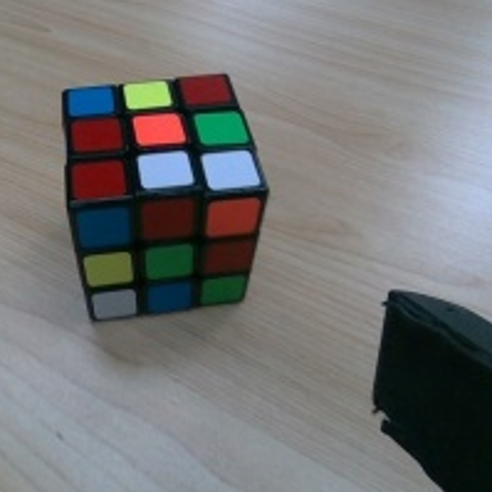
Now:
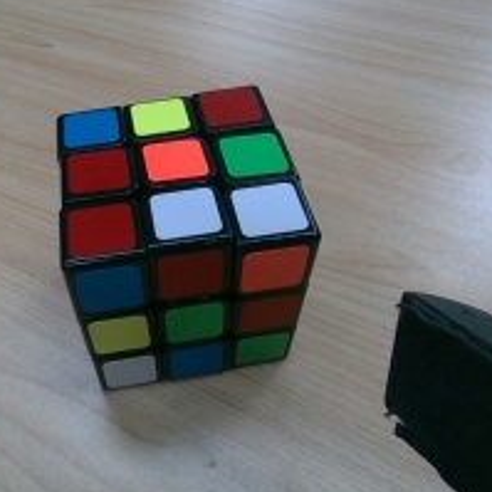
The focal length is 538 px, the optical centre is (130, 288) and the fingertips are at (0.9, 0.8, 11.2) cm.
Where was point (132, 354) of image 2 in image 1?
[117, 288]
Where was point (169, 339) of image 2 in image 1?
[147, 276]
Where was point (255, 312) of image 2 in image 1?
[217, 255]
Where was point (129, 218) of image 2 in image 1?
[121, 172]
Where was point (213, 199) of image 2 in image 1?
[187, 160]
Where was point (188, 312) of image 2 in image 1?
[164, 252]
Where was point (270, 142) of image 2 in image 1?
[235, 119]
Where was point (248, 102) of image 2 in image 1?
[219, 87]
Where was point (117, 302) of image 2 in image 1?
[108, 239]
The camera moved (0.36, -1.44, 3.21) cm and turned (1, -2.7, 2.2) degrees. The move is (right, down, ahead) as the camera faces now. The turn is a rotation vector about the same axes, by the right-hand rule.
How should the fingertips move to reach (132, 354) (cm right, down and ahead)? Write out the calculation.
Match in image 1: (117, 288)
Lens distortion: small
Corrected for the turn = (117, 288) rotated by (-1, 2.7, -2.2) degrees = (143, 297)
Disparity in y = 297 - 354 = -57 px
Pixels from centre = 297 - 288 = 9 px
Depth = (focal length * move down - pixels from centre * move ahead) / disparity = (538 * (-1.44) - 9 * 3.21) / (-57) = (-774.72 - 28.89) / (-57) = -803.61 / (-57) = 14.1 cm
Right of the camera = (x - centre x) * depth / focal length = (132 - 130) * 14.1 / 538 = 0.1 cm
Down from the camera = (y - centre y) * depth / focal length = (354 - 288) * 14.1 / 538 = 1.7 cm
Offset = (right, down, depth) - fingertips = (0.1, 1.7, 14.1) - (0.9, 0.8, 11.2) = (-0.8, 0.9, 2.9) cm
Between the fingers? no
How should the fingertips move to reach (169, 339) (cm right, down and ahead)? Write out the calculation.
Match in image 1: (147, 276)
Lens distortion: small
Corrected for the turn = (147, 276) rotated by (-1, 2.7, -2.2) degrees = (172, 284)
Disparity in y = 284 - 339 = -55 px
Pixels from centre = 284 - 288 = -4 px
Depth = (focal length * move down - pixels from centre * move ahead) / disparity = (538 * (-1.44) - (-4) * 3.21) / (-55) = (-774.72 - (-12.84)) / (-55) = -761.88 / (-55) = 13.9 cm
Right of the camera = (x - centre x) * depth / focal length = (169 - 130) * 13.9 / 538 = 1.0 cm
Down from the camera = (y - centre y) * depth / focal length = (339 - 288) * 13.9 / 538 = 1.3 cm
Offset = (right, down, depth) - fingertips = (1.0, 1.3, 13.9) - (0.9, 0.8, 11.2) = (0.1, 0.5, 2.7) cm
Between the fingers? no
